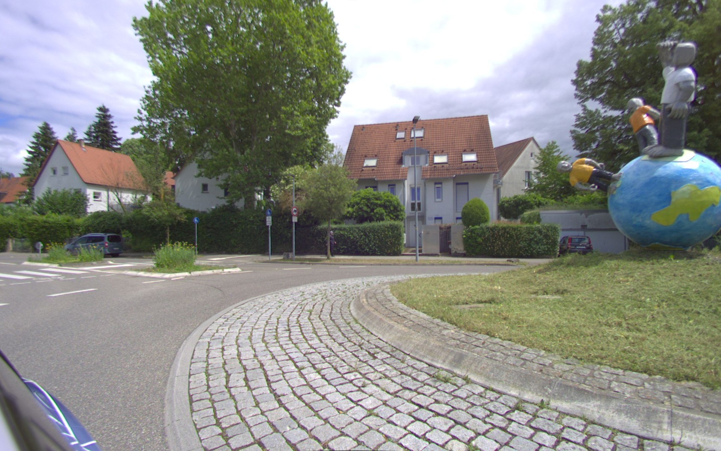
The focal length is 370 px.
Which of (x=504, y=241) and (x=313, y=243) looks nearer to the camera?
(x=504, y=241)

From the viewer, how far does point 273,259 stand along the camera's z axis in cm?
2475

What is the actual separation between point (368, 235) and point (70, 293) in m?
18.2

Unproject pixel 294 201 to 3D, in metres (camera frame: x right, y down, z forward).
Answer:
(-4.35, -1.58, 27.22)

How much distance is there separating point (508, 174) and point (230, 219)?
33.6 metres

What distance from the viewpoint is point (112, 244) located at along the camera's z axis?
2776cm

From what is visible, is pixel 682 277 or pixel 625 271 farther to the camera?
pixel 625 271

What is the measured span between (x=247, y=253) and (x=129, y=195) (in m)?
27.4

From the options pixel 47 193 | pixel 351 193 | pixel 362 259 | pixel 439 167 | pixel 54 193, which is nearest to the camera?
pixel 351 193

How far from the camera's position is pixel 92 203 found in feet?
137

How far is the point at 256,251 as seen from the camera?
28.4 metres

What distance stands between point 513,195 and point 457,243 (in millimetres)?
24496

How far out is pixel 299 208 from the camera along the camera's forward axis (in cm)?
2339

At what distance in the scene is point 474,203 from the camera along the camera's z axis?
25196 millimetres

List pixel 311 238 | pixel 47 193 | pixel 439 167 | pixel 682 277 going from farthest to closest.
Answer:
pixel 47 193
pixel 439 167
pixel 311 238
pixel 682 277

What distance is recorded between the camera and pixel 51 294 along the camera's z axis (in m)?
10.3

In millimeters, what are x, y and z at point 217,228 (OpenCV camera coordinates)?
(-10574, 297, 28838)

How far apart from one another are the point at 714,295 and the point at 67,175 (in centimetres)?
5304

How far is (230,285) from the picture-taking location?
455 inches

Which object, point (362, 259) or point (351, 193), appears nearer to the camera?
point (351, 193)

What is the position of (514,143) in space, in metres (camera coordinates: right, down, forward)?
(21.21, -10.43, 49.90)

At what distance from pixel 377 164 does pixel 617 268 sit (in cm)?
2639

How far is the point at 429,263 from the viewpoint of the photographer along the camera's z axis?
21170mm
